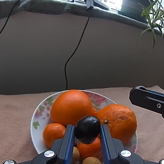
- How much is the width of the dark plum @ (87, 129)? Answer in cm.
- ~2.2 cm.
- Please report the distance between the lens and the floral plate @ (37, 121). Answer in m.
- ~0.198 m.
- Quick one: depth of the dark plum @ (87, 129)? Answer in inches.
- ~4.5 in.
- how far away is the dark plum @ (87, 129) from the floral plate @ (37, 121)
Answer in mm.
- ~117 mm.
